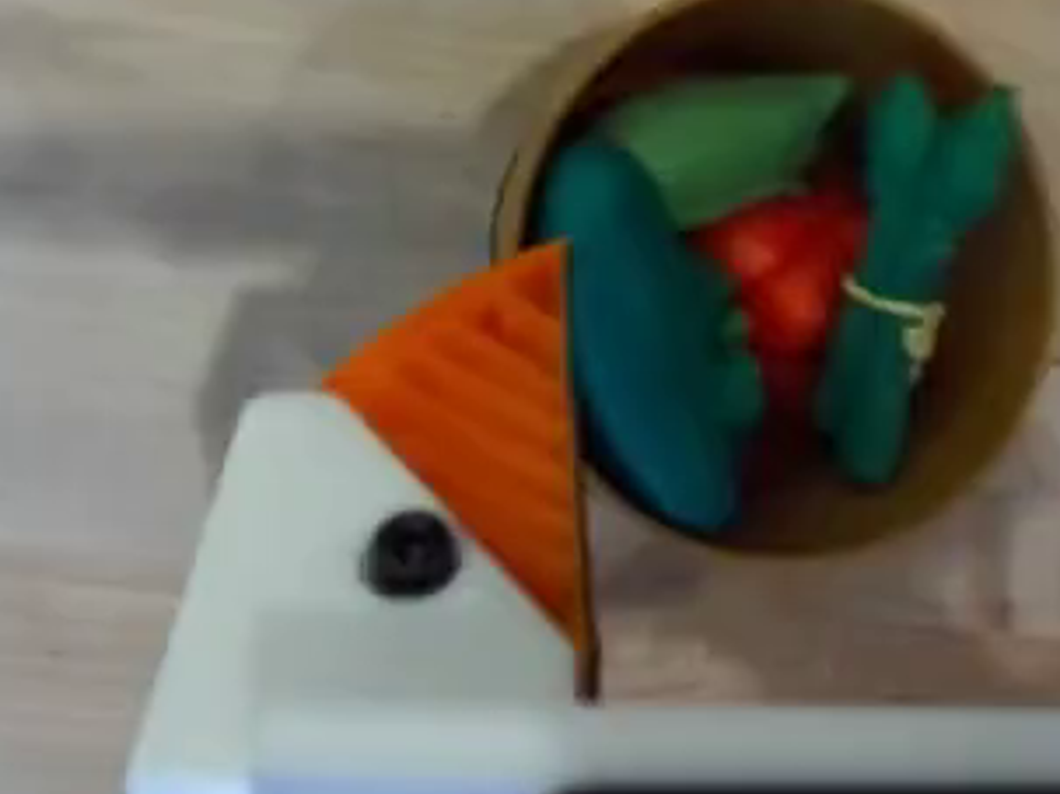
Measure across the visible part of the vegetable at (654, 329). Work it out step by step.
True span: about 8.9 cm
Edges: (613, 147), (701, 533)
Span in the image = sqrt((701 - 613)^2 + (533 - 147)^2) = 396 px
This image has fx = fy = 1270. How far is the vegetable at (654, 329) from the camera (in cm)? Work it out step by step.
Depth = focal length * true span / span in the image = 1270 * 8.9 / 396 = 28.5 cm
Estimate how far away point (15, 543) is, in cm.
33.4
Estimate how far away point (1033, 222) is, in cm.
31.2
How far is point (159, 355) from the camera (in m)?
0.345
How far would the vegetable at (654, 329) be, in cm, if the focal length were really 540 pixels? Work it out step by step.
Depth = focal length * true span / span in the image = 540 * 8.9 / 396 = 12.1 cm
